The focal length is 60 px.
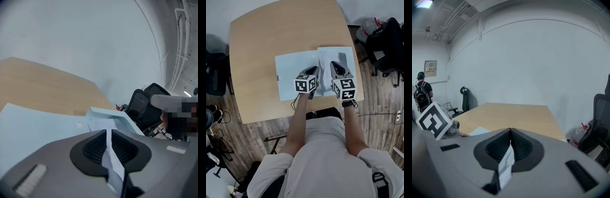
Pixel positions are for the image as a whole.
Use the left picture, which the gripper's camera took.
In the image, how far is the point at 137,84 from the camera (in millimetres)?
1284

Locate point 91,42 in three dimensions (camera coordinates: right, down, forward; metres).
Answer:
(-0.103, -0.588, 0.530)

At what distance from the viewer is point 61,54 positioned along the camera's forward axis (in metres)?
0.509

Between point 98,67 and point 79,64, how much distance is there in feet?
0.765

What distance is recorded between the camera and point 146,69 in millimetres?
1103

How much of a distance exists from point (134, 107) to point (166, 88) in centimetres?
553.9

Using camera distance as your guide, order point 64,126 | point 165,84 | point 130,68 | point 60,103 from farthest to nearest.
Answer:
point 165,84, point 130,68, point 60,103, point 64,126

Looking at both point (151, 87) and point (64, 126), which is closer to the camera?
point (64, 126)

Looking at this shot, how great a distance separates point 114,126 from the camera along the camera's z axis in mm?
286

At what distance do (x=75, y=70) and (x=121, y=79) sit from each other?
29.18 inches

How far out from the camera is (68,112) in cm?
25.3

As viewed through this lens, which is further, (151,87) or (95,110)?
(151,87)

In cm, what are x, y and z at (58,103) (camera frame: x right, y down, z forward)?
(-17.9, 1.9, 26.0)

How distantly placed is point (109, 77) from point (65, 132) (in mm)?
876

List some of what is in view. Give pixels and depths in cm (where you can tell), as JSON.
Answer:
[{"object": "sheet", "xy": [100, 125], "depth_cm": 25.2}, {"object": "folder", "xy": [32, 127]}]

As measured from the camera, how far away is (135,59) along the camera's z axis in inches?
33.69

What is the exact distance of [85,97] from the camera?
41.9 centimetres

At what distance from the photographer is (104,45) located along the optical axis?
594mm
